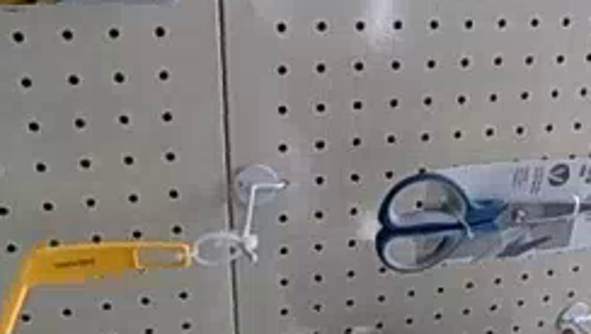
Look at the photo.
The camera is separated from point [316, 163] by 402 mm.
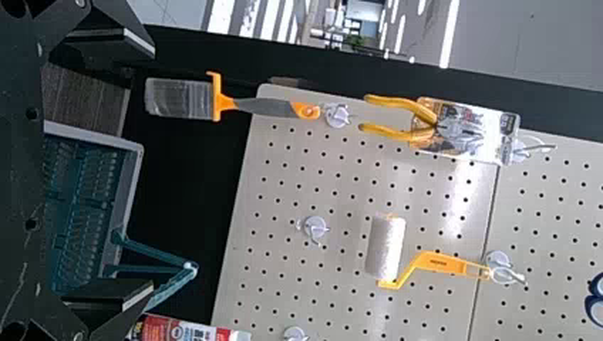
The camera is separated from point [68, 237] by 404 mm.
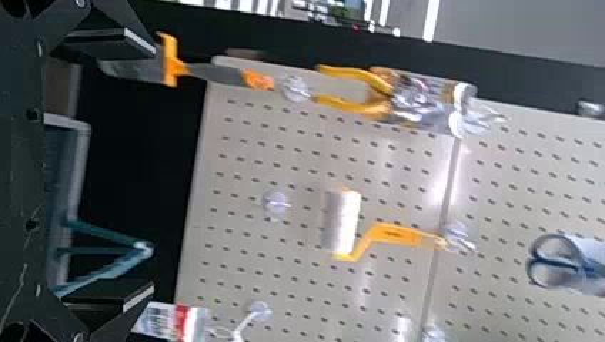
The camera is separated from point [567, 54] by 2630 mm.
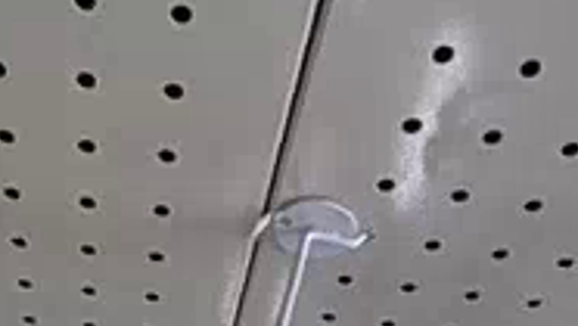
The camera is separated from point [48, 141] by 235 mm.
